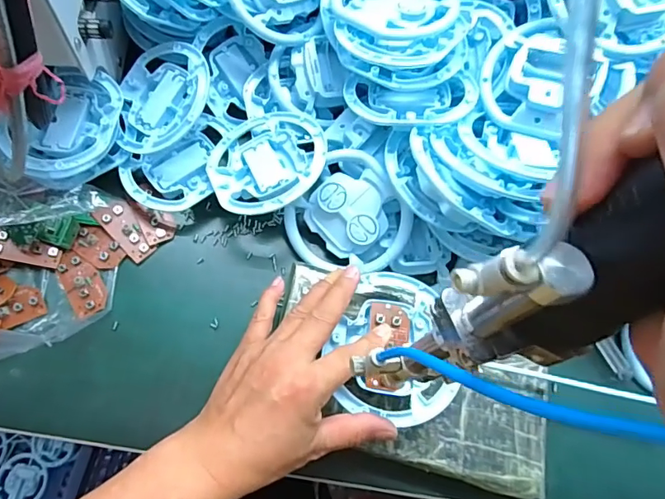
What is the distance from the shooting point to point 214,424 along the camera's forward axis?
30.2 centimetres

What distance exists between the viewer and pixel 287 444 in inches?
11.54

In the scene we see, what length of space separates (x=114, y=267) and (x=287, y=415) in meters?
0.202

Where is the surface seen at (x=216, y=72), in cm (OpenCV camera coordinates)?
(-11.1, -16.9, 43.6)

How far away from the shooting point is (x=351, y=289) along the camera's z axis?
0.348 metres

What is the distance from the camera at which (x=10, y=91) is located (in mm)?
215

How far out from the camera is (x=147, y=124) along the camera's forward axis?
1.322ft

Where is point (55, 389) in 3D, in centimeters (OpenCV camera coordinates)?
(-21.6, 11.0, 35.7)

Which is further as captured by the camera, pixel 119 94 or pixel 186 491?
pixel 119 94

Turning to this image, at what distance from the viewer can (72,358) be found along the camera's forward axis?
36.1 centimetres

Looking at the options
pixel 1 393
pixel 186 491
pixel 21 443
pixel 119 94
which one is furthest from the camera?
pixel 21 443

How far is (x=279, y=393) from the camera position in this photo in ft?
0.974

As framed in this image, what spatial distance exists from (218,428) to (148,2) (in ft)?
1.129

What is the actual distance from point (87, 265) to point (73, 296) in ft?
0.092

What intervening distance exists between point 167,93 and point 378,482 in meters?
0.362

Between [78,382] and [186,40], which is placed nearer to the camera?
[78,382]

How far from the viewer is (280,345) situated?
1.058 feet

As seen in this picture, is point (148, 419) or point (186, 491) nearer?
point (186, 491)

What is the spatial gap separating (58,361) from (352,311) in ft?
0.765

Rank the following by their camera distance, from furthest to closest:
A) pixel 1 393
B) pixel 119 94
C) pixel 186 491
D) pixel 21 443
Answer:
pixel 21 443, pixel 119 94, pixel 1 393, pixel 186 491

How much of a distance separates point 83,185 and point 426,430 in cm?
33.3

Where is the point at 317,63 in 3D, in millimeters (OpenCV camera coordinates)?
(-15, -168, 423)

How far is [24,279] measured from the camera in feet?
1.230
